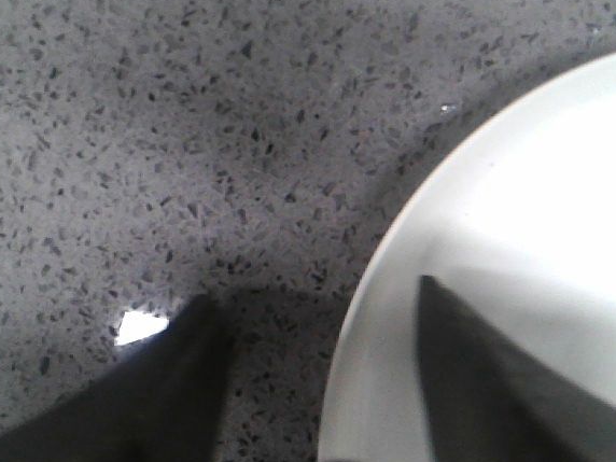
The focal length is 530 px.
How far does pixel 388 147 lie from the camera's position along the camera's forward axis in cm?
12.9

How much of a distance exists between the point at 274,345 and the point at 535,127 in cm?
8.1

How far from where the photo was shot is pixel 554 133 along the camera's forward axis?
0.12 meters

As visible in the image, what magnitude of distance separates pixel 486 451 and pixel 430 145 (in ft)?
0.23

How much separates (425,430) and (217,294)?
0.06m

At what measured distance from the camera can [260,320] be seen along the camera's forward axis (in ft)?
0.42

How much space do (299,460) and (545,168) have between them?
9.1cm

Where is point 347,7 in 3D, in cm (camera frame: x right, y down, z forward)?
(1.0, -5.5, 12.8)

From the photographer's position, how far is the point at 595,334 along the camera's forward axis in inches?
5.02

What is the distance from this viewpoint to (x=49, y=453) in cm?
6.5

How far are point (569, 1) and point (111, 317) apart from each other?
0.14m

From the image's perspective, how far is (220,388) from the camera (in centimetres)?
11.6

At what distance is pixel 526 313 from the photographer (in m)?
0.13

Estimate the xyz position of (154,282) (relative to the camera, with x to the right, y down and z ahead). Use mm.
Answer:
(-37, 12, 128)

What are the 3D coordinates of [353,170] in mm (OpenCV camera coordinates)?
(11, -15, 129)

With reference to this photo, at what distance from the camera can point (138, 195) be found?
5.04 inches

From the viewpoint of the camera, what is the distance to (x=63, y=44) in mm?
127

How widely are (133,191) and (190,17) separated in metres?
0.04
